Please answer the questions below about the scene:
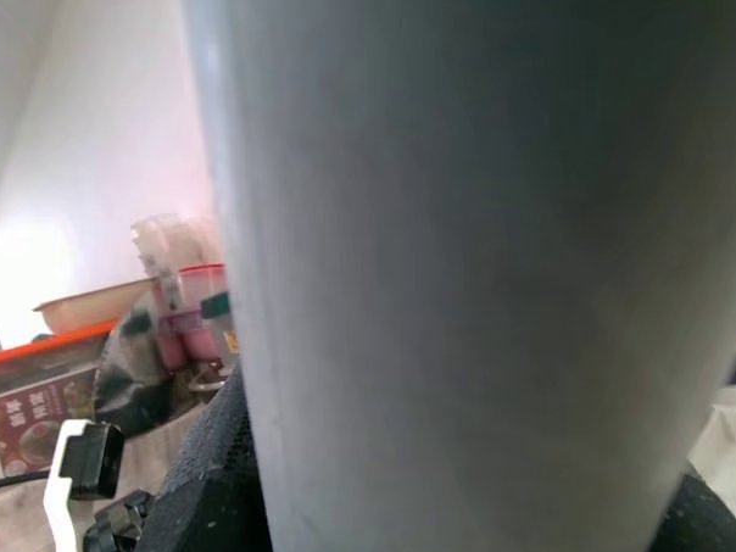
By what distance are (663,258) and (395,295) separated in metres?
0.027

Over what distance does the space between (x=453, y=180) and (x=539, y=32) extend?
1.4 centimetres

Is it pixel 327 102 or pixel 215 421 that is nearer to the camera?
pixel 327 102

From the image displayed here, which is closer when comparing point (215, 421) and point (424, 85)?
point (424, 85)

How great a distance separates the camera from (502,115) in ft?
0.145

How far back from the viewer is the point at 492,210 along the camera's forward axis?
4.6 cm

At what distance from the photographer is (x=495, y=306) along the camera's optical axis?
0.049 metres

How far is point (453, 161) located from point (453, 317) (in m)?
0.015

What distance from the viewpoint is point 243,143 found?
0.047 meters

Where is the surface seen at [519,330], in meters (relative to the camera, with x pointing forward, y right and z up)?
(0.050, 0.015, -0.005)

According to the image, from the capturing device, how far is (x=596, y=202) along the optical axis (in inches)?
1.82

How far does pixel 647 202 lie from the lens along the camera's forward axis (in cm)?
4.7

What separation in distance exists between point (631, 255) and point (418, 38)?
0.029 meters

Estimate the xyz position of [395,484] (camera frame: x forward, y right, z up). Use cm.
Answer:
(5.8, 0.3, -2.4)

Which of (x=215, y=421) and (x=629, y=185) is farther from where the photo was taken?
(x=215, y=421)

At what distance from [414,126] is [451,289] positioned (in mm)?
16

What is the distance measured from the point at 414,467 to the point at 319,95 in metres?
0.041

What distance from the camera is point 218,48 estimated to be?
45mm

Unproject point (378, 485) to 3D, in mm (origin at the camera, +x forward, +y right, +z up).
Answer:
(59, 1, -25)

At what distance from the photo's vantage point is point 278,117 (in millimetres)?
48

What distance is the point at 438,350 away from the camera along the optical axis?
0.051 metres
